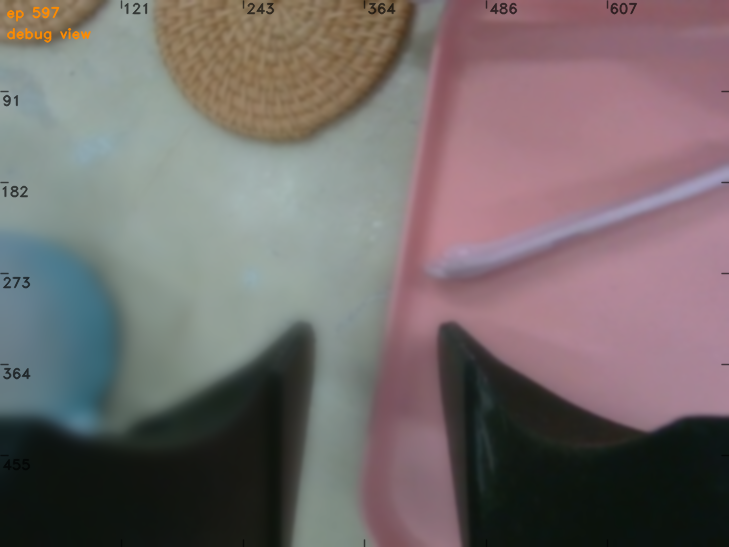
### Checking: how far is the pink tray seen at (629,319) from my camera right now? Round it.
16 cm

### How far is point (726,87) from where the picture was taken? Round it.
15 cm

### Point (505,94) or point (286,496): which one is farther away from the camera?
point (505,94)

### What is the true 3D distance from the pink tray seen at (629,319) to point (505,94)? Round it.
9 cm

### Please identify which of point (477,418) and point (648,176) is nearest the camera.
point (477,418)

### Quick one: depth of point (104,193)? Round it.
21 cm

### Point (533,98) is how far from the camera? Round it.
17 cm

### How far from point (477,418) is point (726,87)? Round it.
14 cm

